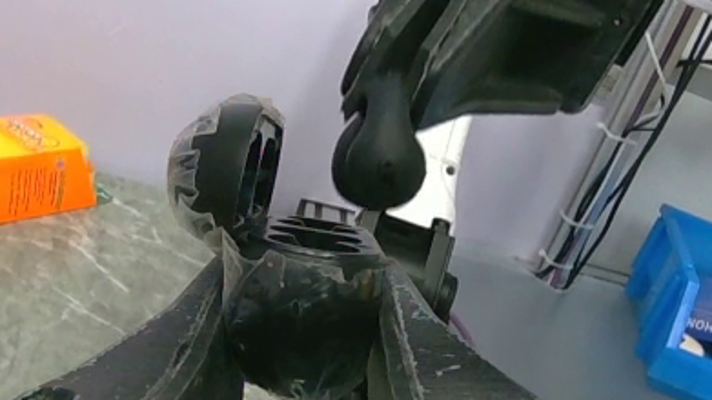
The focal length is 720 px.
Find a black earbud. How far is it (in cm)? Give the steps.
Pixel: (379, 160)
Edge pixels: (360, 100), (389, 207)
Size in pixels = √((389 − 360)² + (207 − 100)²) = 111 px
True size ≈ 1.9 cm
Depth = focal length × true size ÷ size in pixels = 720 × 1.9 ÷ 111 = 12.3 cm
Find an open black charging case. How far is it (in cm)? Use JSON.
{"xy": [294, 331], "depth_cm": 10.7}
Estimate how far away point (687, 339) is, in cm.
73.6
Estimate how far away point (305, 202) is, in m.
0.815
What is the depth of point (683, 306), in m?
0.650
